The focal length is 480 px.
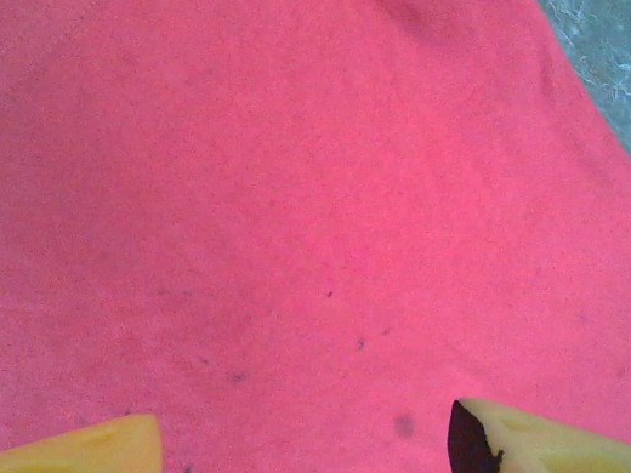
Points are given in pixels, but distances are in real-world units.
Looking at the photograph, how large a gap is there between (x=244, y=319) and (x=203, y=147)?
59 millimetres

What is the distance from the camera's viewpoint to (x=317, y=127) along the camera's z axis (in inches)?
6.48

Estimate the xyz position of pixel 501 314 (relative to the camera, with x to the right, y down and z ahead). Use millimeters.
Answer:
(82, 35, 212)

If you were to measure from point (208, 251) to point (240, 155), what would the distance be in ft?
0.107

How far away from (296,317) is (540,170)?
0.415 ft

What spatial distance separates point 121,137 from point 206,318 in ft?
0.204

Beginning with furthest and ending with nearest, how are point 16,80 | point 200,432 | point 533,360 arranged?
point 533,360 > point 200,432 > point 16,80

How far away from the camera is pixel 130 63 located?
0.137 m

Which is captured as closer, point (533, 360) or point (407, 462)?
point (407, 462)

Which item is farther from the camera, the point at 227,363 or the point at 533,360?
the point at 533,360

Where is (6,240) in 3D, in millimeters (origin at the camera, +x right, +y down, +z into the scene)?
(-86, 1, 129)

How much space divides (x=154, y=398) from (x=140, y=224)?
5.7 cm

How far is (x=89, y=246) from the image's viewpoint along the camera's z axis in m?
0.138

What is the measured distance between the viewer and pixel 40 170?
130 mm

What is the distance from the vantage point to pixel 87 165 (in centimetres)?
13.6

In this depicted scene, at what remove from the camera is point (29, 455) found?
70mm

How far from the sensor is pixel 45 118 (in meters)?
0.130

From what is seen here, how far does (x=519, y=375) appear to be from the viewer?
221 millimetres

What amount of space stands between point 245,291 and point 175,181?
1.70 inches

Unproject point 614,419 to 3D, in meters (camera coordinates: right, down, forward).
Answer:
(0.159, 0.097, 0.256)

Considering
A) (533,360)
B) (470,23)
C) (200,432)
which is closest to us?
(200,432)

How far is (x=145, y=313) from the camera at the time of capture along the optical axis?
5.78 inches
